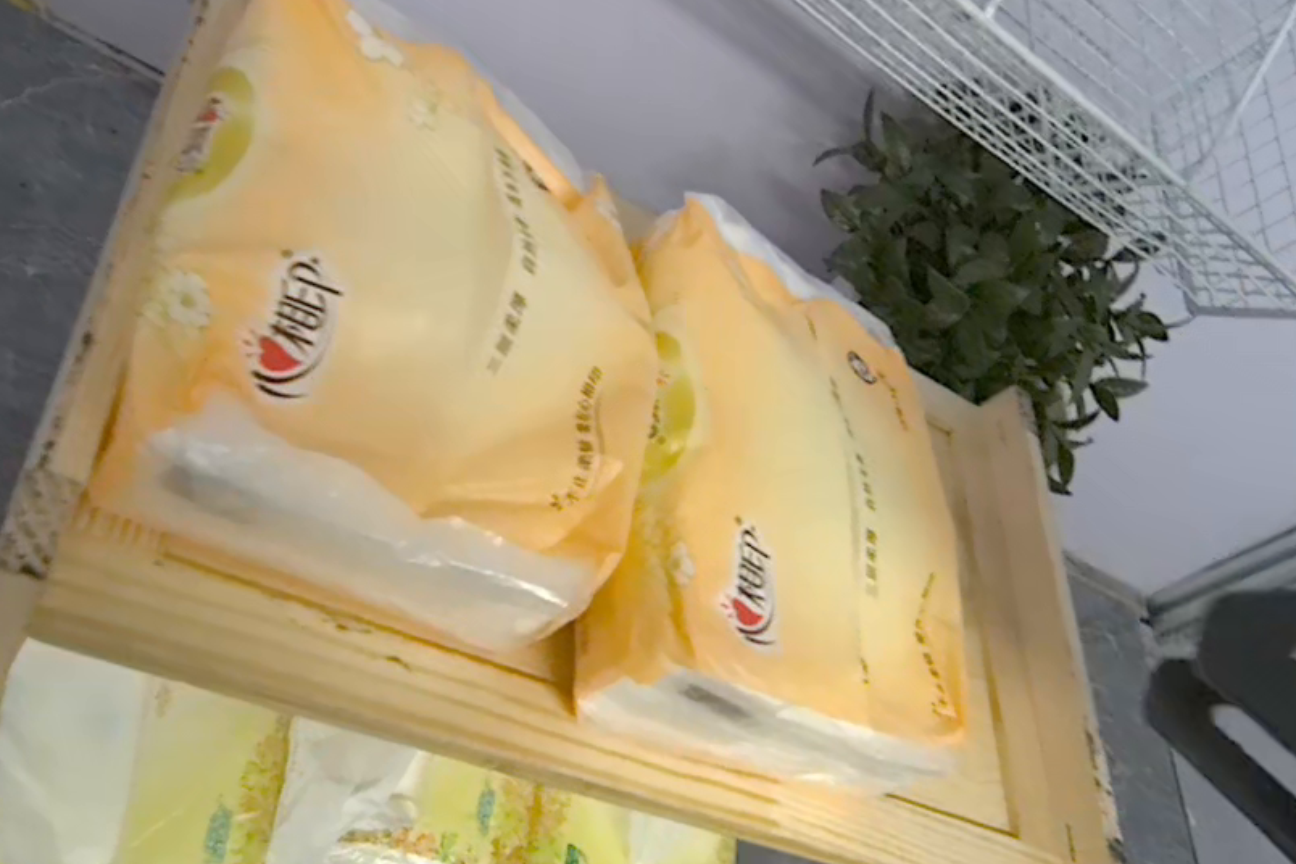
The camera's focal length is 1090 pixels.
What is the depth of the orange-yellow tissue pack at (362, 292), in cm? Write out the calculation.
Physical span ≈ 10.5 cm
Edges: (160, 213), (649, 404)
Span in pixels = √((649 − 160)² + (404 − 213)²) = 525 px
Depth = focal length × physical span ÷ span in pixels = 1090 × 10.5 ÷ 525 = 21.8 cm
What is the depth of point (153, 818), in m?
0.336
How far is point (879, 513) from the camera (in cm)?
27.3
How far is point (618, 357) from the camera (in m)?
0.241
